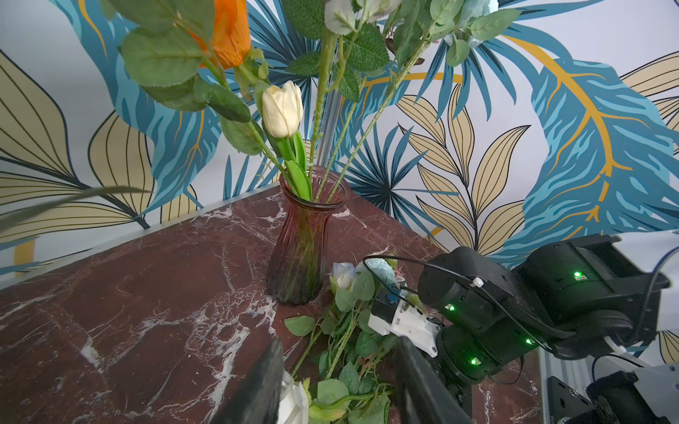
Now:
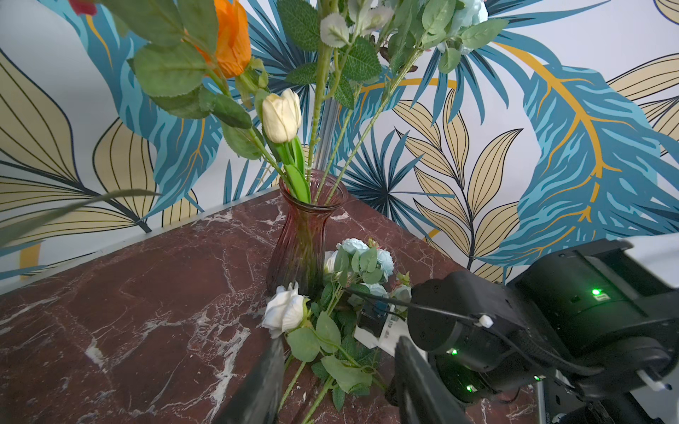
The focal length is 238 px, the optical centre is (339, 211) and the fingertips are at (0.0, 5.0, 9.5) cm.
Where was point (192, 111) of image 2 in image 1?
[188, 102]
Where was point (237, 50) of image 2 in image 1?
[235, 38]
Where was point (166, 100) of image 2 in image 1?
[158, 90]
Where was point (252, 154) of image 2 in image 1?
[251, 150]
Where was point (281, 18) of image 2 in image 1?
[282, 5]
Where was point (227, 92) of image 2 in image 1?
[225, 84]
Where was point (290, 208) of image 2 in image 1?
[291, 205]
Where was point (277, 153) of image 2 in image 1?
[277, 148]
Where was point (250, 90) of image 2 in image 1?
[249, 83]
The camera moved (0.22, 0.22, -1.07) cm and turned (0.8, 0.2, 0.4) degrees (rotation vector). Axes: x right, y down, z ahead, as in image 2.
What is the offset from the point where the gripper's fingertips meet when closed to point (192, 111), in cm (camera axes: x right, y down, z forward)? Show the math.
In image 1: (188, 102)
Lens distortion: small
Without the rotation = (188, 102) rotated by (-0.8, -0.2, -0.4) degrees = (187, 107)
Disparity in x = 187 - 192 = -5 px, too small to triangulate
Depth by eye ≈ 19.1 cm
Right of the camera ≈ -11.8 cm
Down from the camera ≈ -7.5 cm
Offset = (right, down, depth) - fingertips = (-11.8, -7.5, 19.1) - (0.0, 5.0, 9.5) = (-11.8, -12.5, 9.6) cm
Would the fingertips close on that exact spot? no
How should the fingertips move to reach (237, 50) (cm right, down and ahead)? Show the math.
In image 1: (235, 38)
Lens distortion: small
Without the rotation = (235, 38) rotated by (-0.8, -0.2, -0.4) degrees = (234, 43)
Disparity in y = 43 - 50 = -7 px, too small to triangulate
Depth by eye ≈ 22.0 cm
Right of the camera ≈ -9.4 cm
Down from the camera ≈ -14.0 cm
Offset = (right, down, depth) - fingertips = (-9.4, -14.0, 22.0) - (0.0, 5.0, 9.5) = (-9.4, -19.0, 12.5) cm
Would the fingertips close on that exact spot? no
